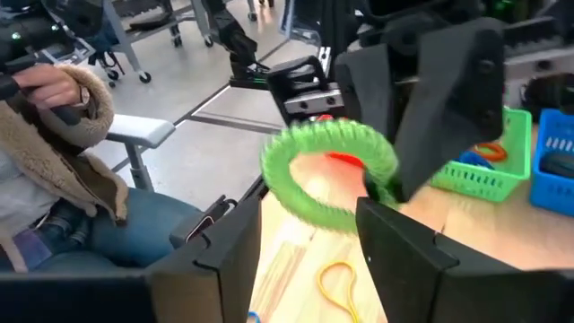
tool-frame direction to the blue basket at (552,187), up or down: down
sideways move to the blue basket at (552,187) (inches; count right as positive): 11.2
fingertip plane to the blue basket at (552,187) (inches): 7.6
